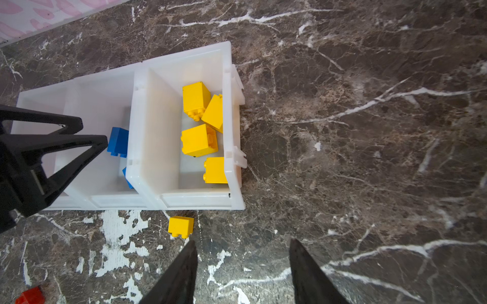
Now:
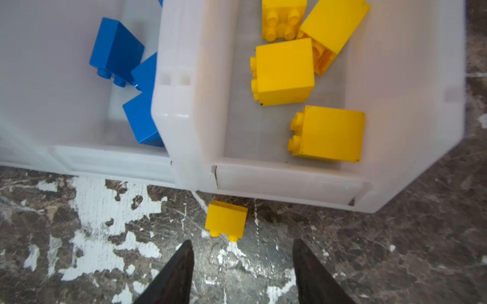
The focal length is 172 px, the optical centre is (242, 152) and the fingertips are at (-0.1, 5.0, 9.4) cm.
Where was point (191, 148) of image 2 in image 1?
[146, 190]
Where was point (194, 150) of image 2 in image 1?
[148, 191]
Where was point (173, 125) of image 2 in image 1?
[135, 181]
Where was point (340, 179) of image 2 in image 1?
[219, 193]
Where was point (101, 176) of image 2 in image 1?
[116, 208]
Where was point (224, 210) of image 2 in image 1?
[177, 220]
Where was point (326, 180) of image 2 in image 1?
[213, 195]
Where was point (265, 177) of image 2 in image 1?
[186, 198]
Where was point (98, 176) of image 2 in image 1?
[114, 209]
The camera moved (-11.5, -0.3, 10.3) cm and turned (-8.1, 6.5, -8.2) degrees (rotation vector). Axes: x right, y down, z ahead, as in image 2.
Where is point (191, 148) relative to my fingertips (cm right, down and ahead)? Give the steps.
Same point in image 1: (146, 190)
Lens distortion: small
Corrected for the turn = (146, 190) rotated by (8.1, -6.5, 8.2) degrees = (117, 151)
Disparity in x = 117 - 191 = -74 px
Pixels from centre = 117 - 242 = -125 px
Depth = (focal length * move right - pixels from centre * move ahead) / disparity = (172 * (-11.5) - (-125) * 10.3) / (-74) = (-1978 - (-1287.5)) / (-74) = -690.5 / (-74) = 9.3 cm
Right of the camera = (x - centre x) * depth / focal length = (191 - 242) * 9.3 / 172 = -2.8 cm
Down from the camera = (y - centre y) * depth / focal length = (148 - 152) * 9.3 / 172 = -0.2 cm
Offset = (right, down, depth) - fingertips = (-2.8, -0.2, 9.3) - (-0.1, 5.0, 9.4) = (-2.7, -5.2, -0.1) cm
Is that point where the fingertips would close? no
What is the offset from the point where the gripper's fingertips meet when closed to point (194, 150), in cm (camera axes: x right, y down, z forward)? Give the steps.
Same point in image 1: (148, 191)
Lens distortion: small
Corrected for the turn = (148, 191) rotated by (8.1, -6.5, 8.2) degrees = (120, 152)
Disparity in x = 120 - 194 = -74 px
Pixels from centre = 120 - 242 = -122 px
Depth = (focal length * move right - pixels from centre * move ahead) / disparity = (172 * (-11.5) - (-122) * 10.3) / (-74) = (-1978 - (-1256.6)) / (-74) = -721.4 / (-74) = 9.7 cm
Right of the camera = (x - centre x) * depth / focal length = (194 - 242) * 9.7 / 172 = -2.7 cm
Down from the camera = (y - centre y) * depth / focal length = (150 - 152) * 9.7 / 172 = -0.1 cm
Offset = (right, down, depth) - fingertips = (-2.7, -0.1, 9.7) - (-0.1, 5.0, 9.4) = (-2.6, -5.1, 0.3) cm
Is that point where the fingertips would close? no
